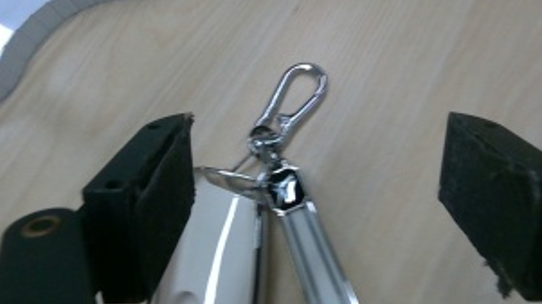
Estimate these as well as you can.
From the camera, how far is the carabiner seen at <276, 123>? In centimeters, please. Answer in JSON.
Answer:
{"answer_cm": 18.7}
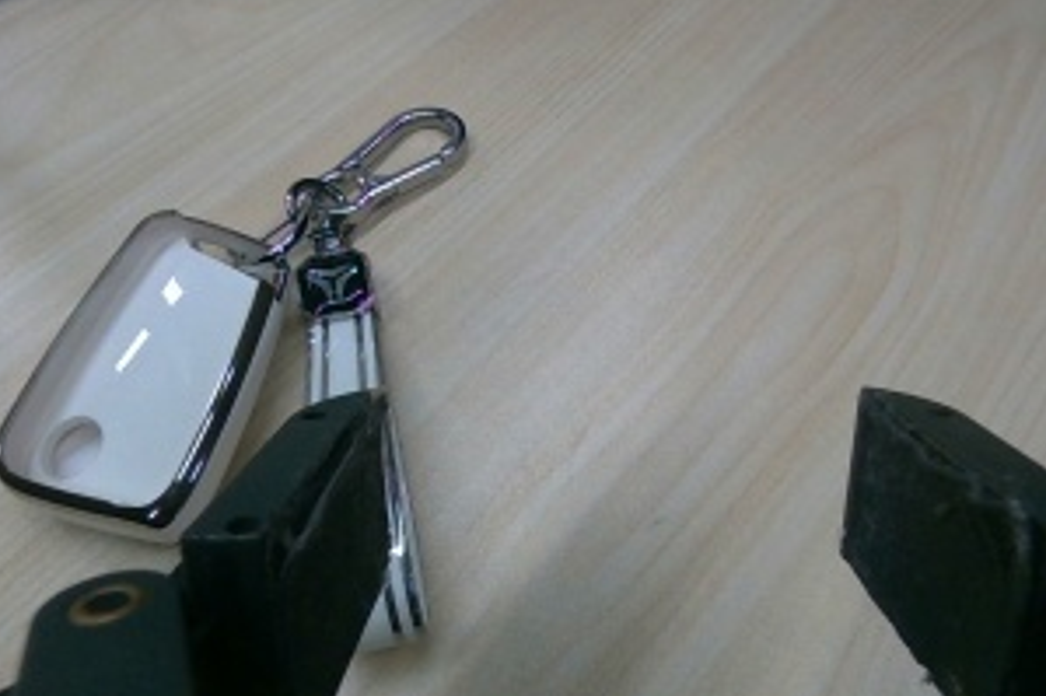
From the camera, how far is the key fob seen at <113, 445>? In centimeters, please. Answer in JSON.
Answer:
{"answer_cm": 14.2}
